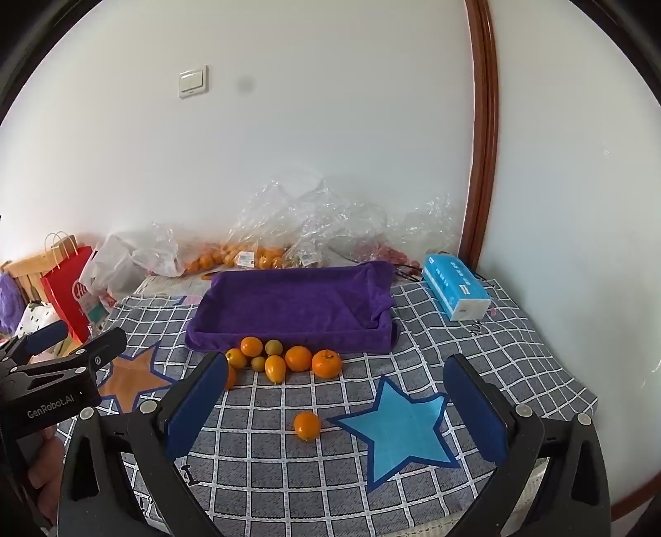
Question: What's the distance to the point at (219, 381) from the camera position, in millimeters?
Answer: About 94 mm.

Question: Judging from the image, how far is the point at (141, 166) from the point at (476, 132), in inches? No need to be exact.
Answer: About 38 in, straight-line.

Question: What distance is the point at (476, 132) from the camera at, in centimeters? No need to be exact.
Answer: I'd estimate 55 cm.

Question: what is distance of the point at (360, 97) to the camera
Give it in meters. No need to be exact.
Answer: 0.51 m from the camera.

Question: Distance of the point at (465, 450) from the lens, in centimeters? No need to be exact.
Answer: The point at (465, 450) sits about 24 cm away.

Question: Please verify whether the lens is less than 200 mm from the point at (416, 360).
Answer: no

